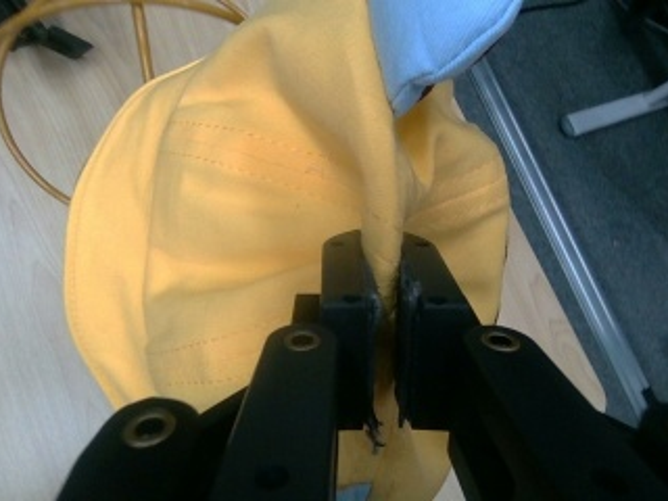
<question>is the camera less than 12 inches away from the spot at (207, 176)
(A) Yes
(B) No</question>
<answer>(A)</answer>
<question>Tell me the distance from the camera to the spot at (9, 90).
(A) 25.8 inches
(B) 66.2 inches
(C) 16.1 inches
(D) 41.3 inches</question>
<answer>(C)</answer>
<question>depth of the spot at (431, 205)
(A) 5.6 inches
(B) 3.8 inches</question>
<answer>(A)</answer>
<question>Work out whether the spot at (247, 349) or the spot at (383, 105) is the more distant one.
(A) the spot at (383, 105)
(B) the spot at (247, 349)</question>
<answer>(B)</answer>
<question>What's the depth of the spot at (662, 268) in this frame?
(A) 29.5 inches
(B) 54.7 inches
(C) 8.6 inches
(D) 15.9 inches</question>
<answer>(B)</answer>
